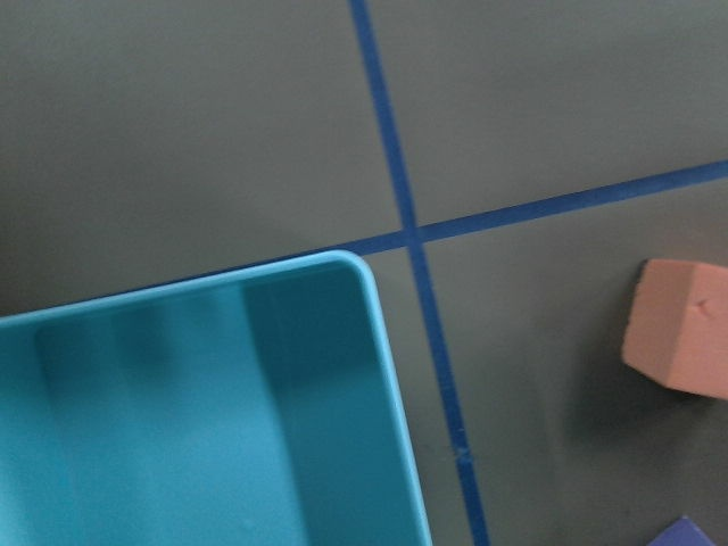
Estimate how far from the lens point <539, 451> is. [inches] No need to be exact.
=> 12 inches from the camera.
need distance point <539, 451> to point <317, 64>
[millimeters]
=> Looks like 262 millimeters.
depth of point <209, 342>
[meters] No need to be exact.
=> It's about 0.33 meters away.
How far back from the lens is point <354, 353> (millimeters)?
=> Its depth is about 317 millimeters.
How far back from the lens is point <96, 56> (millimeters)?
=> About 319 millimeters from the camera.
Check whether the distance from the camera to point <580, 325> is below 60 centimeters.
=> Yes.
